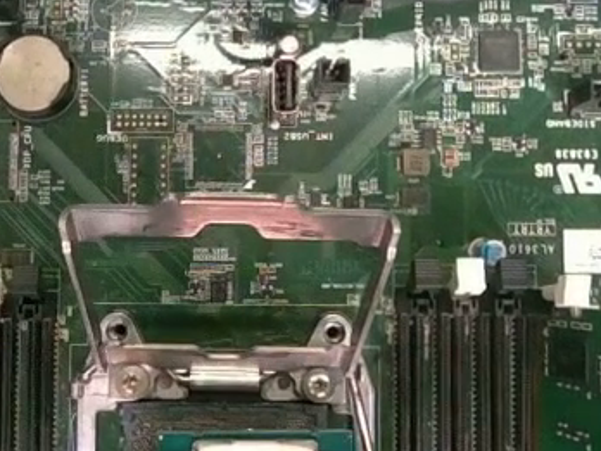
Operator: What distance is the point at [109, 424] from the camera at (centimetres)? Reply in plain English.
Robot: The point at [109, 424] sits about 16.7 centimeters away.
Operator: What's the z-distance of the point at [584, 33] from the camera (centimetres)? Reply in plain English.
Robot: I'd estimate 19.3 centimeters.
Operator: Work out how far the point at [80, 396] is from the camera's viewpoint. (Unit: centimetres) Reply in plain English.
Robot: Looks like 16.7 centimeters.
